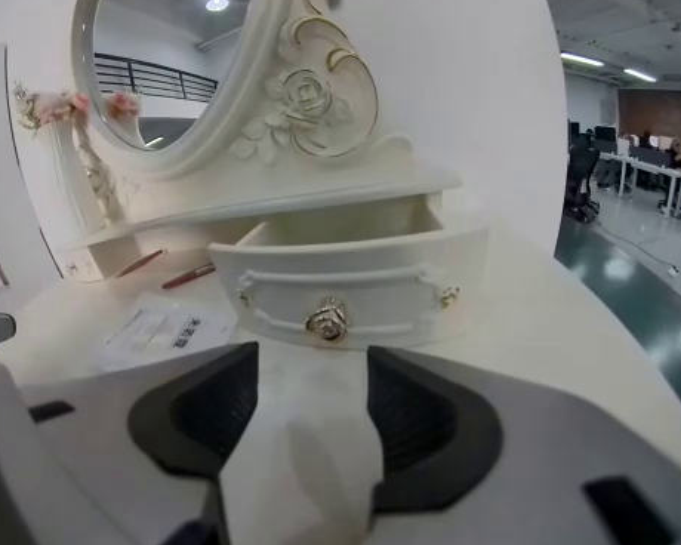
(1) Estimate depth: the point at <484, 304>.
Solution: 0.166 m.
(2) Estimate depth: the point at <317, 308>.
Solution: 0.132 m.
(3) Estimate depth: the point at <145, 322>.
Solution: 0.188 m.
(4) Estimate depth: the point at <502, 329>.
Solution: 0.142 m.
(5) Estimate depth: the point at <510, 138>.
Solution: 0.242 m.
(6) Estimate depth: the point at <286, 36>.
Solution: 0.174 m.
